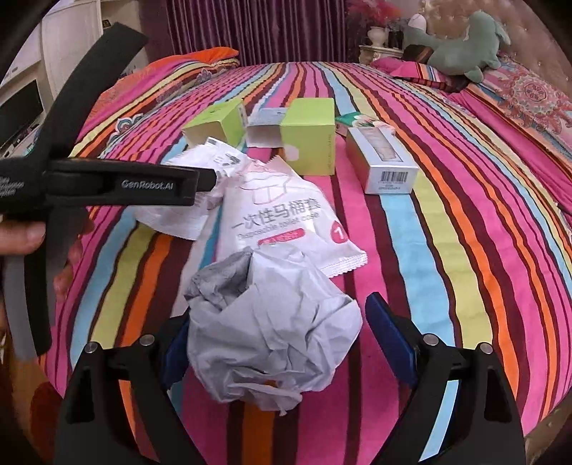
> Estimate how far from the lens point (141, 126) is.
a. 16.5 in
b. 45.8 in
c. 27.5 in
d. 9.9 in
a.
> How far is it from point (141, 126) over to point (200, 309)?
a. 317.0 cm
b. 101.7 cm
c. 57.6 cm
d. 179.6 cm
c.
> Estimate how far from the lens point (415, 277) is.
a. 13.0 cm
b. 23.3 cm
a.
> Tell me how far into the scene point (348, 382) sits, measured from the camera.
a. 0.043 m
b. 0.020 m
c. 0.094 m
c.
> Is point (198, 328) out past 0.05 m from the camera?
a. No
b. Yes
b.
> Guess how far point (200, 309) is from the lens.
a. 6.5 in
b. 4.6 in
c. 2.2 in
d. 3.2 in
d.
